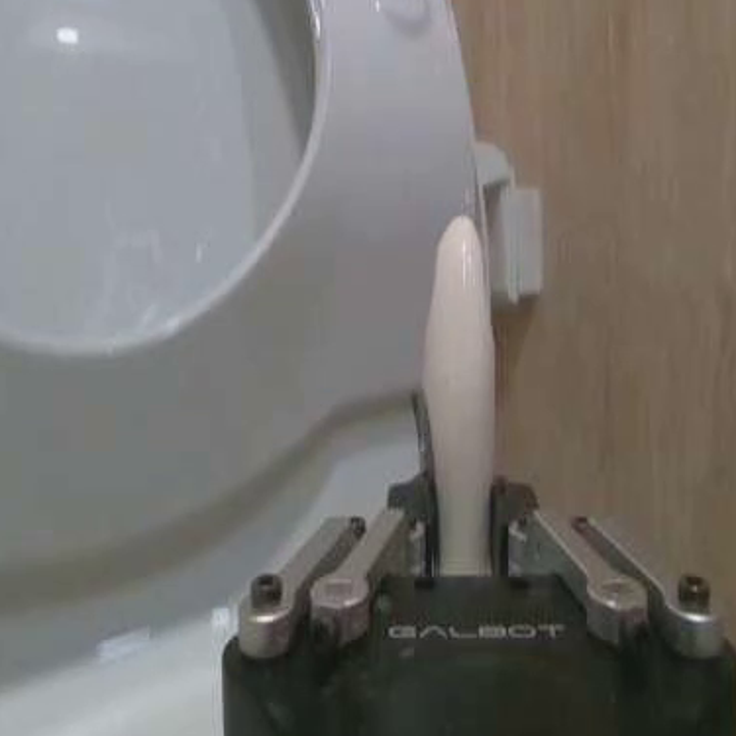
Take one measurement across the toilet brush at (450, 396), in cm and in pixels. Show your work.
Real size ≈ 2.1 cm
Edge pixels: (422, 397), (493, 395)
Apparent size = √((493 - 422)² + (397 - 395)²) = 71 px
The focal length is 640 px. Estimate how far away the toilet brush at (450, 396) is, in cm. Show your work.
Depth = focal length × real size / apparent size = 640 × 2.1 / 71 = 18.9 cm
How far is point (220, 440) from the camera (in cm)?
25.2
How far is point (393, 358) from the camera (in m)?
0.301
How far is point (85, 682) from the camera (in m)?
0.245
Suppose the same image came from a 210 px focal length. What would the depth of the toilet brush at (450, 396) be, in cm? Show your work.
Depth = focal length × real size / apparent size = 210 × 2.1 / 71 = 6.2 cm
